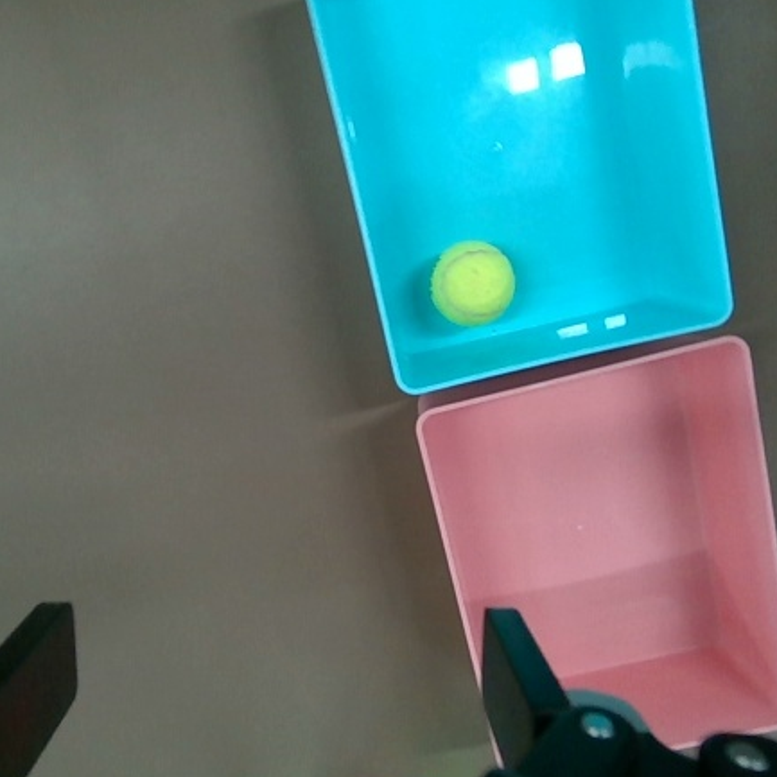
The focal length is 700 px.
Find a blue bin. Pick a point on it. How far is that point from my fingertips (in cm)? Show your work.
Where the fingertips would meet: at (285, 623), depth ≈ 16.4 cm
Blue bin: at (515, 79), depth ≈ 55.4 cm
Ahead = object depth − fingertip depth = 55.4 − 16.4 = 39.0 cm
Right of the fingertips ≈ 15.9 cm
Down from the fingertips ≈ -29.3 cm
Distance = √(ahead² + right² + down²) = √(39.0² + 15.9² + (-29.3)²) = 51.3 cm
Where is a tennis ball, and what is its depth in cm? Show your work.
Position in the image: (472, 282)
Edge pixels: (472, 241), (472, 325)
Apparent span = 325 − 241 = 84 px
True span ≈ 6.4 cm
Distance = focal length × true span ÷ apparent span = 700 × 6.4 ÷ 84 = 53.3 cm
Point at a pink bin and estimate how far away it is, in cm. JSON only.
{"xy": [603, 503], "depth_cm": 61.7}
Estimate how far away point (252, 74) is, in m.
0.558
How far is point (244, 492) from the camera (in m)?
0.623
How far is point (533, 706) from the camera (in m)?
0.113
